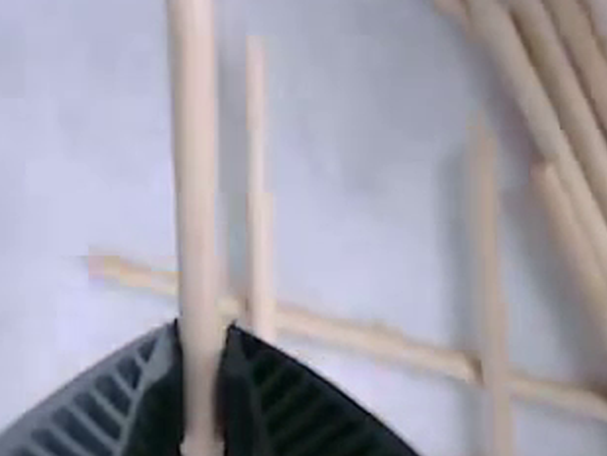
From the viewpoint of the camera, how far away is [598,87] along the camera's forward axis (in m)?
0.18

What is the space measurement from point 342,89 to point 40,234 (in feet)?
0.24

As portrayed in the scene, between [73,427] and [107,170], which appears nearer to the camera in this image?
[73,427]

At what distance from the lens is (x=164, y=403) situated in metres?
0.12

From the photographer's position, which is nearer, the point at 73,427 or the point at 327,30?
the point at 73,427

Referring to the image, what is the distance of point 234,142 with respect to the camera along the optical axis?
0.606ft

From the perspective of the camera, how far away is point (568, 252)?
0.19 metres

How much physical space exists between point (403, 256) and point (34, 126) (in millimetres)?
84

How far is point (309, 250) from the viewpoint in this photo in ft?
0.63

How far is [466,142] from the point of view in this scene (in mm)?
185

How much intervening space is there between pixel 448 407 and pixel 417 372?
0.45 inches

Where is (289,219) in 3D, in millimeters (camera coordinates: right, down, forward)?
(-3, -2, 191)

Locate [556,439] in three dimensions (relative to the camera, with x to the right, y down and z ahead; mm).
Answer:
(56, 47, 209)

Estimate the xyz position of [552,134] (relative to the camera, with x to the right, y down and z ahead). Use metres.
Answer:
(0.049, -0.019, 0.181)

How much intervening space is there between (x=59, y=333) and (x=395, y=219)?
8.0 centimetres

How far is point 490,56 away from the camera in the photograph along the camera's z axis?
0.582 ft

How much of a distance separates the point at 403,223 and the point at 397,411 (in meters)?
0.04

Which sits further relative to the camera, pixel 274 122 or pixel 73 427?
pixel 274 122

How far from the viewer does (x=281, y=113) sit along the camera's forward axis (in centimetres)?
18.3

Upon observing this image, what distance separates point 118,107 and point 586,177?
0.10m

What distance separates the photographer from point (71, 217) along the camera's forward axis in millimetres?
193
